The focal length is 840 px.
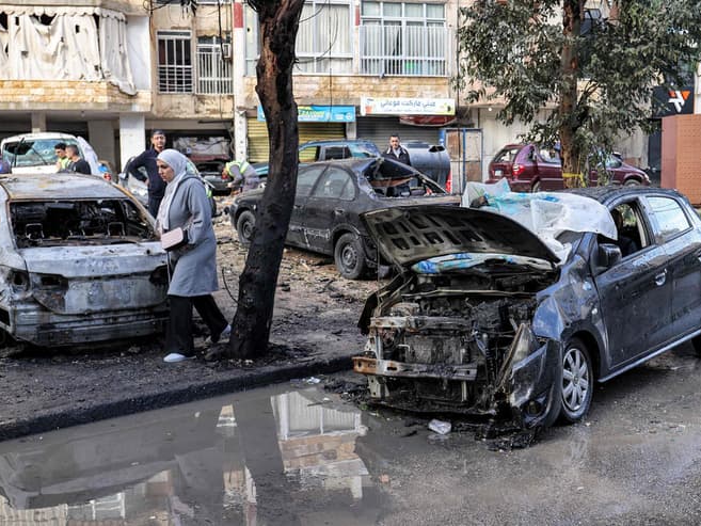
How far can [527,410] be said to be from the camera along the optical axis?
5.52 metres

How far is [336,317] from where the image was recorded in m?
9.76

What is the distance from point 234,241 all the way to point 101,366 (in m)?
7.54

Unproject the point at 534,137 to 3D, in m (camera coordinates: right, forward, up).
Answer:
(3.11, 14.28, 2.14)

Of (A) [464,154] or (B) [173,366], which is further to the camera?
(A) [464,154]

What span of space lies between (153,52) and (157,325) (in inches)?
904

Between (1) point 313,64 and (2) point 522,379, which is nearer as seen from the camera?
(2) point 522,379

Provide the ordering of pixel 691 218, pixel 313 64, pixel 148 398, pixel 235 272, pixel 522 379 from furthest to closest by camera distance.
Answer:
pixel 313 64 → pixel 235 272 → pixel 691 218 → pixel 148 398 → pixel 522 379

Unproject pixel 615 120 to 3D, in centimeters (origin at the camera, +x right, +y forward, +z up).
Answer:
(414, 1318, 224)

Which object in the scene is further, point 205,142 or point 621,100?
point 205,142

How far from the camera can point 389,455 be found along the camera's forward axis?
5.45 m

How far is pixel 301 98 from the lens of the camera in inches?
1144

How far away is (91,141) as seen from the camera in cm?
3022

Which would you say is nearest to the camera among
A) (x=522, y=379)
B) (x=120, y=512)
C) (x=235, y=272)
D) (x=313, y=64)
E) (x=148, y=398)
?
(x=120, y=512)

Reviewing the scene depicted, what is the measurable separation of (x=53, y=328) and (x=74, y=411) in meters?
1.34

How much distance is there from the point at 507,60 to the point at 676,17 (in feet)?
8.23

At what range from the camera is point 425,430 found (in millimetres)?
5938

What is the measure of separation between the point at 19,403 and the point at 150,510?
2276 millimetres

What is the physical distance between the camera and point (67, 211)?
28.2ft

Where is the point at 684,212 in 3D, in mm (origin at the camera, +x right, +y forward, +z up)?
(3104, 7831, 466)

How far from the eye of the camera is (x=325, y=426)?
6147 millimetres

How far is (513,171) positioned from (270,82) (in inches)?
622

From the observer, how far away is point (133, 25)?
91.9 ft
